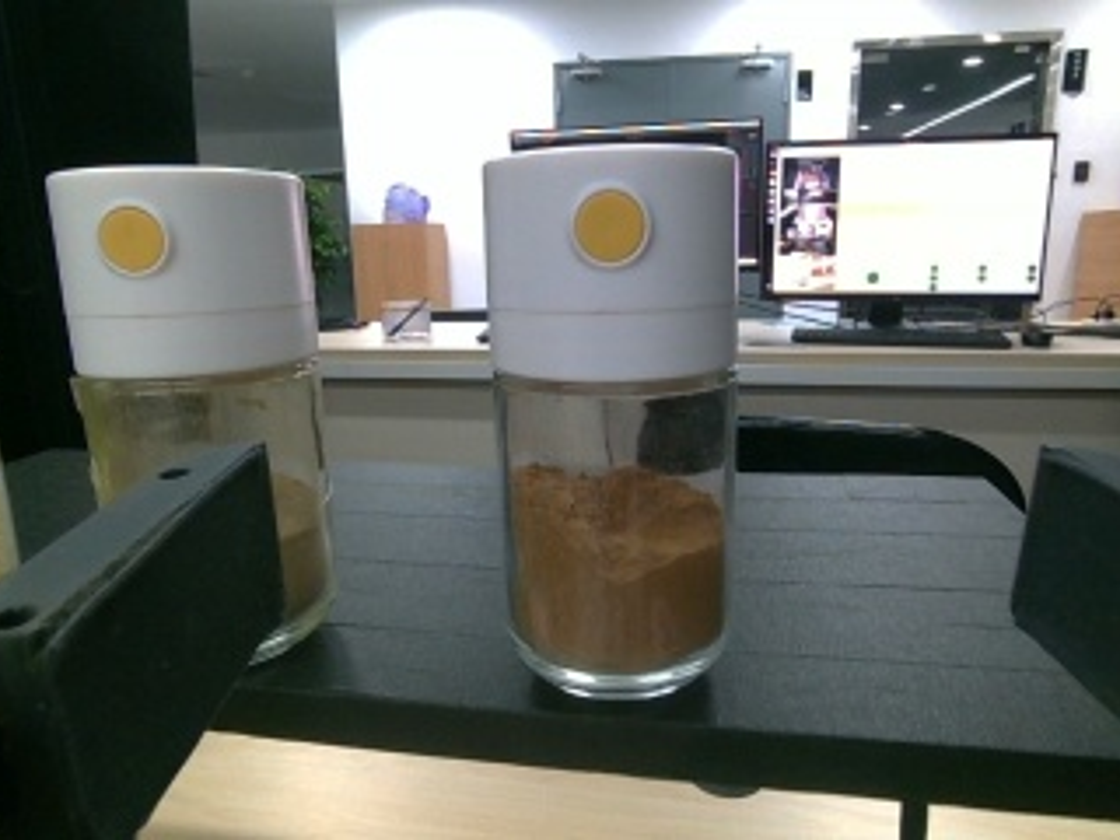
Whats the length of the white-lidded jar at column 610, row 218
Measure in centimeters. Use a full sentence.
Physically, the white-lidded jar at column 610, row 218 is about 12.4 cm in length.

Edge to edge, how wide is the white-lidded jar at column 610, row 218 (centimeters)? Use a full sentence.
The span of the white-lidded jar at column 610, row 218 from edge to edge is 5.4 cm.

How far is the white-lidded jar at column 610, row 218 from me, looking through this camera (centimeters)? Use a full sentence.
The white-lidded jar at column 610, row 218 sits 15.0 cm from the camera.

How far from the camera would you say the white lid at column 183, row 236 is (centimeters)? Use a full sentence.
From the viewpoint of this photo, the white lid at column 183, row 236 is 17.1 cm away.

